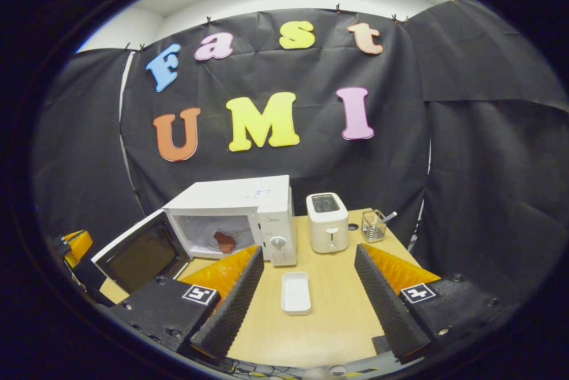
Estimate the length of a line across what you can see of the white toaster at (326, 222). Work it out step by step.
True span ≈ 12.0 cm
Opposite edges: (309, 225), (348, 220)
Apparent span = √((348 - 309)² + (225 - 220)²) = 39 px
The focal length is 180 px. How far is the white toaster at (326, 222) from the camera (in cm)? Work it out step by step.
Depth = focal length · true span / apparent span = 180 · 12.0 / 39 = 55.4 cm
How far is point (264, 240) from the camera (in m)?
0.472
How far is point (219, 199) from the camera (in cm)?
52.2
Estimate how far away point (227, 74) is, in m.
0.792
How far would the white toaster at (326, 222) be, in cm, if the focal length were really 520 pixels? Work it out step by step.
Depth = focal length · true span / apparent span = 520 · 12.0 / 39 = 160.0 cm
